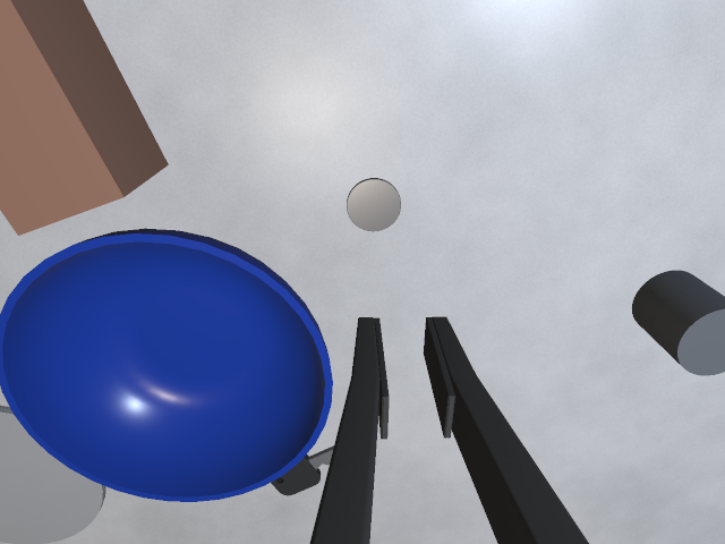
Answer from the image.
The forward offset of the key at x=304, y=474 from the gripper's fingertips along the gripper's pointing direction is 0.080 m.
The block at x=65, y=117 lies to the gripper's left.
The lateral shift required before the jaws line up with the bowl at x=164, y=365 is 0.098 m left.
